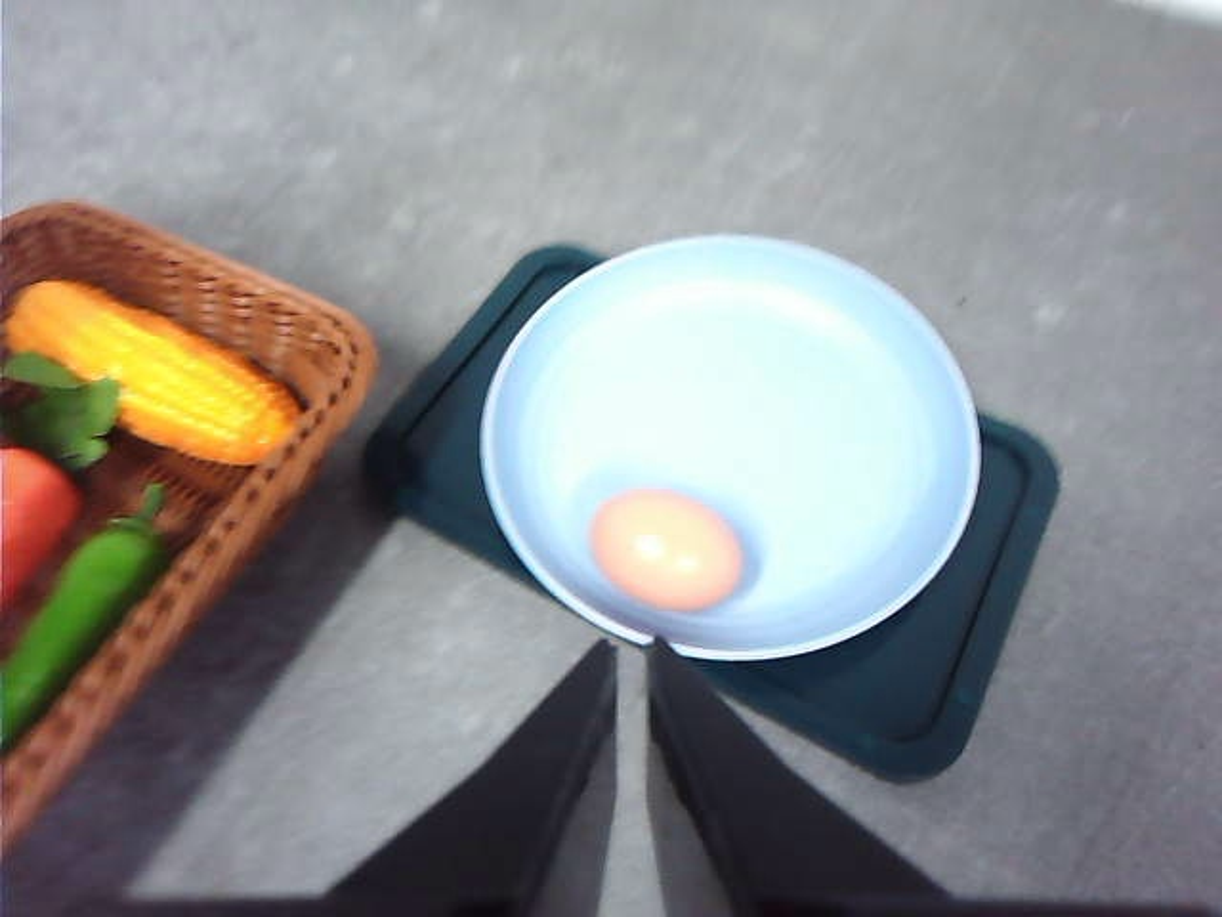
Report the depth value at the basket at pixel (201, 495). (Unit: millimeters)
354 mm or so.

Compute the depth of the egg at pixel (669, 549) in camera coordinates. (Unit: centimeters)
About 30.9 cm from the camera.

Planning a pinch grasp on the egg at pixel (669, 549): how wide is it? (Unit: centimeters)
roughly 5.8 cm

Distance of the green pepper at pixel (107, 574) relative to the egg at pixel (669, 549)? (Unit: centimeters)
I get 19.7 cm.

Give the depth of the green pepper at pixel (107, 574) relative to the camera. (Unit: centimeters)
Estimated at 30.3 cm.

